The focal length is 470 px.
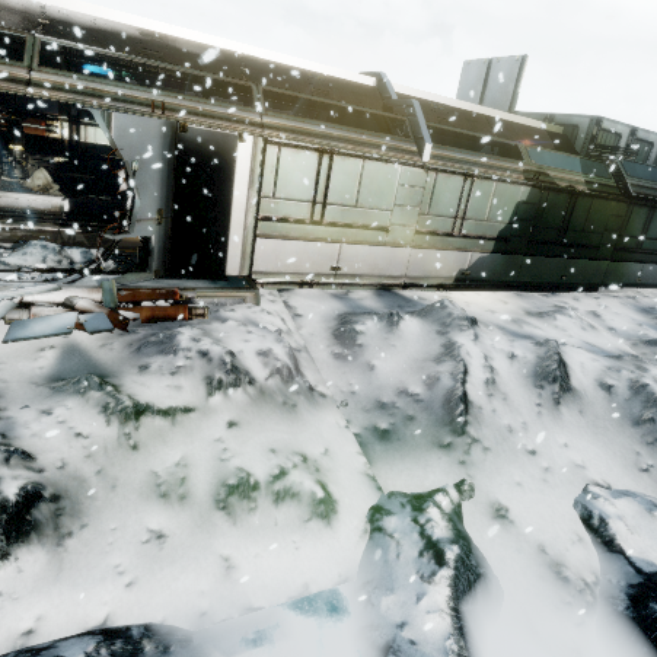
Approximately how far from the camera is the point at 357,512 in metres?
5.51

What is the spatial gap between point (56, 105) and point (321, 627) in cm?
1517

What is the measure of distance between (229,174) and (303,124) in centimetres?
186

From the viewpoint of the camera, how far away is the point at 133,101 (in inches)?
299

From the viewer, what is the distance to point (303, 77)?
1041 centimetres

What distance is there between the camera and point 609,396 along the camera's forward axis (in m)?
7.96

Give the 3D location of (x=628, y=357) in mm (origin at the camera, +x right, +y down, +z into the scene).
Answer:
(5938, 547, 8949)

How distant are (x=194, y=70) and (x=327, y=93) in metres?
3.33

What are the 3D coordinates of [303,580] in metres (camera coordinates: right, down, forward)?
(-0.22, 2.44, 4.84)

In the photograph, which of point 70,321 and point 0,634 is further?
point 70,321

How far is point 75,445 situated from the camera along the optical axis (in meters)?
4.95

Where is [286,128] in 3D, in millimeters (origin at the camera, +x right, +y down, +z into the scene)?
(-797, -3857, 8697)

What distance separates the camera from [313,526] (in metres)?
5.21

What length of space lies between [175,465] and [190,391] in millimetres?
961

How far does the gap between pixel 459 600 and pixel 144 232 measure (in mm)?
6836

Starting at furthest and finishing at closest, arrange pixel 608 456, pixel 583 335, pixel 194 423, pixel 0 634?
1. pixel 583 335
2. pixel 608 456
3. pixel 194 423
4. pixel 0 634

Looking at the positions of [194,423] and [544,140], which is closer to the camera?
[194,423]

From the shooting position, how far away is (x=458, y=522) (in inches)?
221

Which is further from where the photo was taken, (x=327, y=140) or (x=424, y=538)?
(x=327, y=140)

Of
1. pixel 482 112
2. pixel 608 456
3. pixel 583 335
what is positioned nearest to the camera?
pixel 608 456

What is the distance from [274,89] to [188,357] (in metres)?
5.91

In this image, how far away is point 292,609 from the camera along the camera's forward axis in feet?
15.5

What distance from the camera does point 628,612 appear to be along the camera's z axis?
16.1ft
